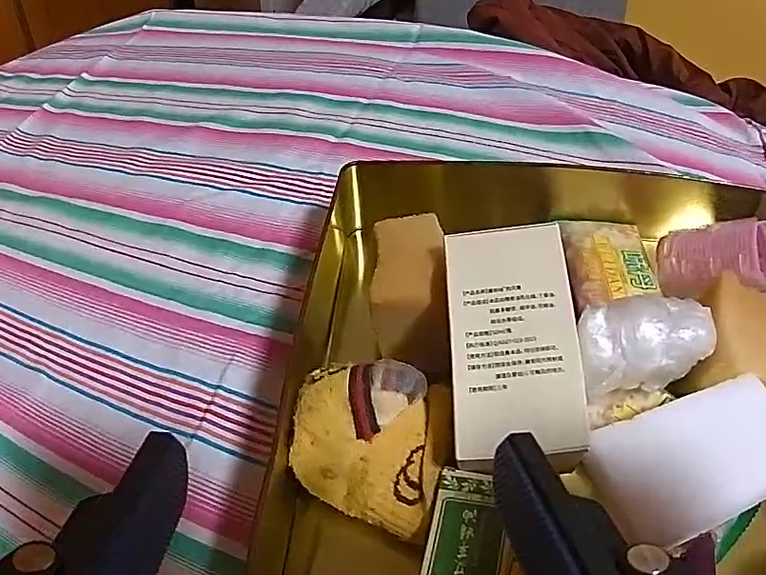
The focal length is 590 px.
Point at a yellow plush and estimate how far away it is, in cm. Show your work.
Location: (362, 457)
Edges: (348, 517), (386, 360)
Span in the image = sqrt((386 - 348)**2 + (517 - 360)**2) = 162 px
Real span ~ 6.5 cm
Distance = focal length * real span / span in the image = 590 * 6.5 / 162 = 23.7 cm
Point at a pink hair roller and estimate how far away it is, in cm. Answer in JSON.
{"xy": [718, 257], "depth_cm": 25.4}
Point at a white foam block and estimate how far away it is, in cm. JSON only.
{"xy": [699, 462], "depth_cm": 19.5}
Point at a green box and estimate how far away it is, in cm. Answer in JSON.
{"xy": [461, 562], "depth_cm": 18.8}
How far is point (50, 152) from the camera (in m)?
0.470
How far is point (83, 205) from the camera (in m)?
0.408
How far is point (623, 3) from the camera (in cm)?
83.3
